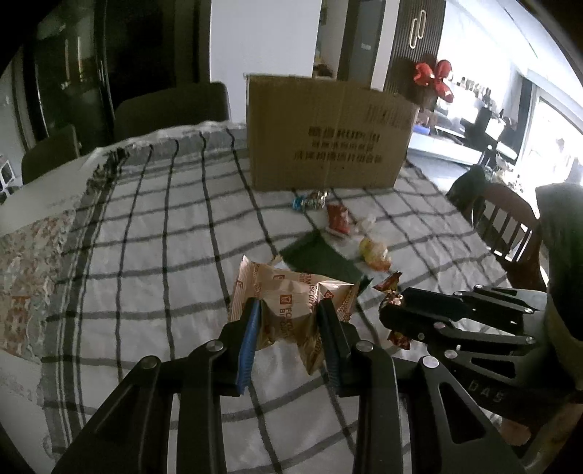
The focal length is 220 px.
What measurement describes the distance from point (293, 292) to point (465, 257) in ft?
0.956

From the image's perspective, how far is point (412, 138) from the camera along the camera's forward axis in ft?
6.139

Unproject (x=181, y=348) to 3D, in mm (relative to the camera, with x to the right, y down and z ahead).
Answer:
(-92, 85, 161)

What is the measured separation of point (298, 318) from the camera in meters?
0.114

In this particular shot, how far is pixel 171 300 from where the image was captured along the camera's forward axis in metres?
0.188

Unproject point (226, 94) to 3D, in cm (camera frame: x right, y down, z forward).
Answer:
(-17.6, -42.9, 50.4)

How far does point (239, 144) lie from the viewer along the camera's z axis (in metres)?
0.403

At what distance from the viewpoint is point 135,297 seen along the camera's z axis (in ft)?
0.602

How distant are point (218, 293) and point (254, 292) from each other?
0.265 ft

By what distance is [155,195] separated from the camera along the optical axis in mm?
288

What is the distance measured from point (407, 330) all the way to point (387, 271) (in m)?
0.121

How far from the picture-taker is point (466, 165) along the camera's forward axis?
8.108 ft

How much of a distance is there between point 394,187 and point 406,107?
0.496ft

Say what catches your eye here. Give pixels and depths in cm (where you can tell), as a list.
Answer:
- biscuit bag [292, 299]: 12.0 cm
- wooden chair [507, 219]

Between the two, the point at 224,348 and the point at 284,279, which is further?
the point at 284,279

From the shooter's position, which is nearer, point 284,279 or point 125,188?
point 284,279

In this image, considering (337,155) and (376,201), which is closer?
(337,155)

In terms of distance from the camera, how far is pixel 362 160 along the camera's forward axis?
0.934ft
